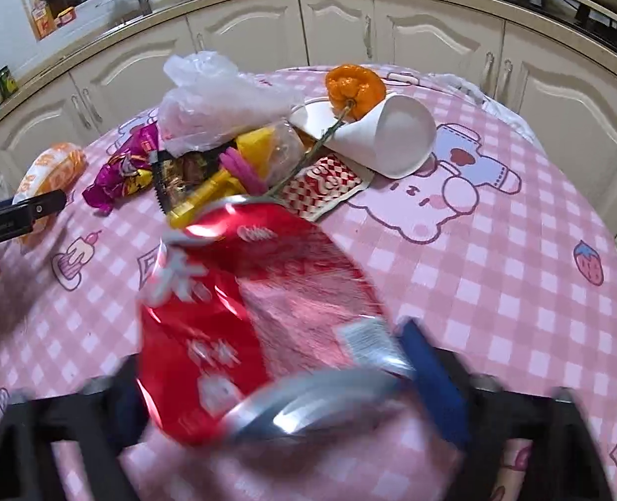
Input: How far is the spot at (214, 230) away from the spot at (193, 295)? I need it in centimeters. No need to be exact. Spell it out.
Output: two centimetres
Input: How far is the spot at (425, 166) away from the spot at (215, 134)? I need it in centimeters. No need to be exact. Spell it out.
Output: fourteen centimetres
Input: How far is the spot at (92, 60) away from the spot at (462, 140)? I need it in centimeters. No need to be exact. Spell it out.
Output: one hundred four centimetres
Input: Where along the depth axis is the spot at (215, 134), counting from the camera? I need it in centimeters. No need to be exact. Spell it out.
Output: fifteen centimetres
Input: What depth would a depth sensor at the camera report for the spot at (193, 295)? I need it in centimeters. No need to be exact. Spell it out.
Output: eight centimetres
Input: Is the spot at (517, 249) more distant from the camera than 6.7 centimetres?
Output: yes
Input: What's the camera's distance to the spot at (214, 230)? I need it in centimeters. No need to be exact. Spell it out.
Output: nine centimetres
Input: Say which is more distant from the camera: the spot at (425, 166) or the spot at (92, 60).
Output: the spot at (92, 60)
